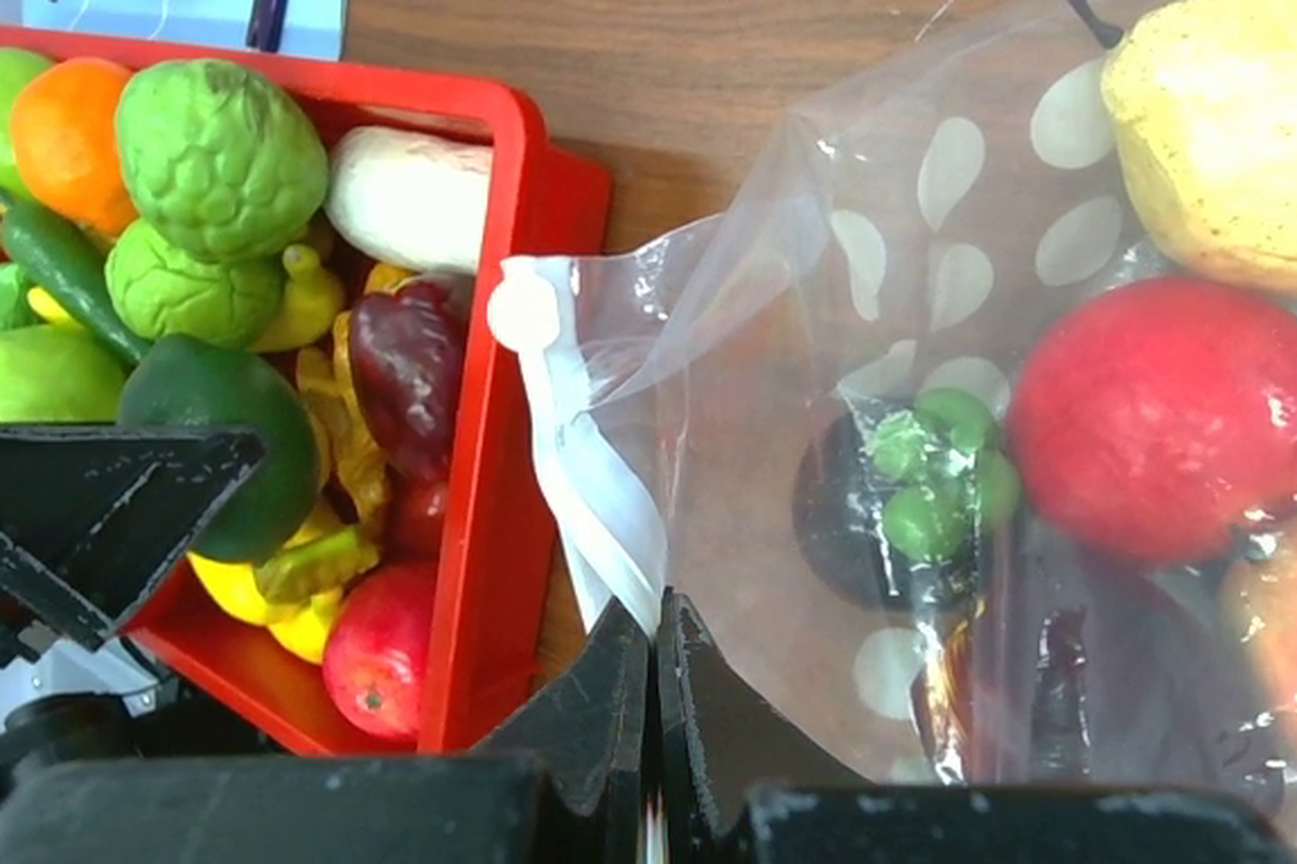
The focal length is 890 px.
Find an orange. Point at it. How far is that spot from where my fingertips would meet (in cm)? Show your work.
Where the fingertips would meet: at (654, 608), depth ≈ 14.9 cm
Orange: at (62, 127), depth ≈ 36.9 cm
Ahead = object depth - fingertip depth = 36.9 - 14.9 = 22.0 cm
Right of the fingertips ≈ -25.2 cm
Down from the fingertips ≈ -17.5 cm
Total distance = √(ahead² + right² + down²) = √(22.0² + (-25.2)² + (-17.5)²) = 37.8 cm
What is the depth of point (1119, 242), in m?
0.263
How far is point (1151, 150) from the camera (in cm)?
23.6
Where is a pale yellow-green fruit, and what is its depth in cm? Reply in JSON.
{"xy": [1234, 91], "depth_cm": 22.1}
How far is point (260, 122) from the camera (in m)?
0.318
